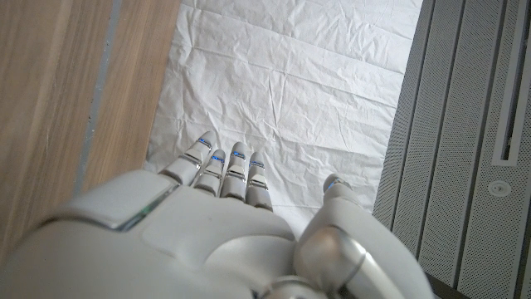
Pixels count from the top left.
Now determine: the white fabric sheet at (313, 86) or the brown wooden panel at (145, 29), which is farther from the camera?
The white fabric sheet
